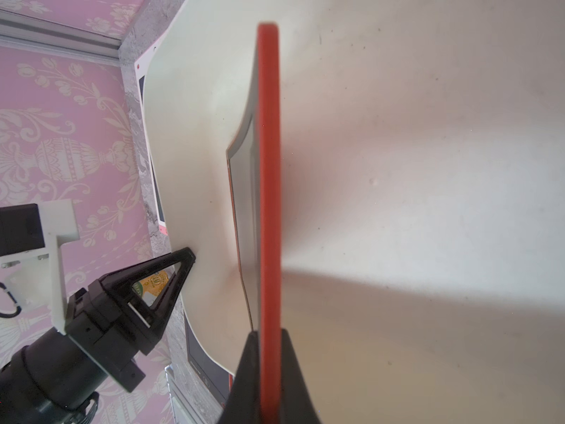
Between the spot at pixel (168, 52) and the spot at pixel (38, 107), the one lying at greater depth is the spot at pixel (38, 107).
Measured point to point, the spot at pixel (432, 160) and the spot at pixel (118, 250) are 0.612 m apart.
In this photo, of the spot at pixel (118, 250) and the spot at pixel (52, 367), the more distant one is the spot at pixel (118, 250).
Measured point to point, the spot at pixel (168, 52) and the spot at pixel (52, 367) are 0.232 m apart.
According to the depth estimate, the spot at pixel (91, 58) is 0.460 m from the camera.
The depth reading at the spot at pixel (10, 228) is 0.152 m.
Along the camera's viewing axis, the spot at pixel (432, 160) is 0.141 m out.
